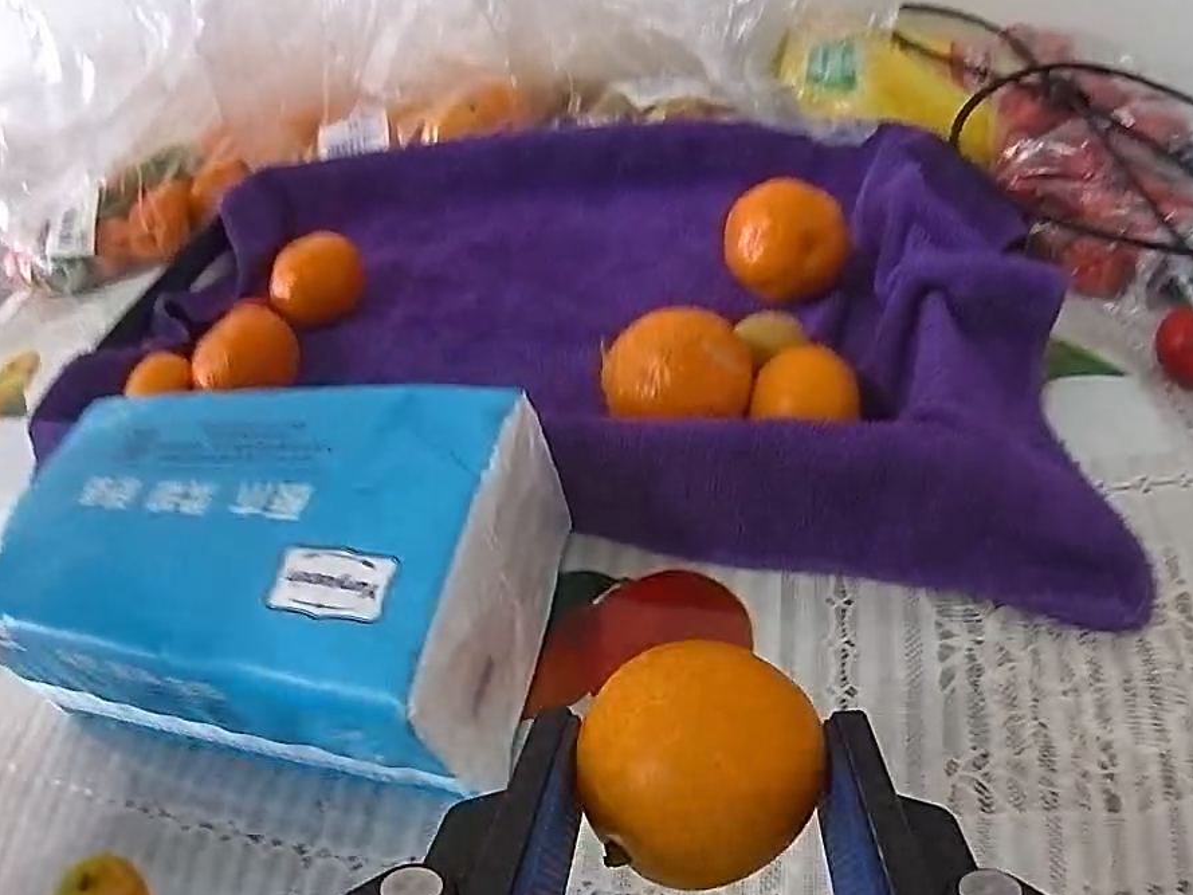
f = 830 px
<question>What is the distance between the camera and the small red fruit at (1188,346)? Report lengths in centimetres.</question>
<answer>about 24.7 cm</answer>
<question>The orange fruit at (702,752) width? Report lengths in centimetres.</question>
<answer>about 3.2 cm</answer>
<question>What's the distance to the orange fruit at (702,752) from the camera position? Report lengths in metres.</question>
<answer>about 0.100 m</answer>
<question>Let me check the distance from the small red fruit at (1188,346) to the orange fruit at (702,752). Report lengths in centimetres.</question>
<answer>about 24.1 cm</answer>
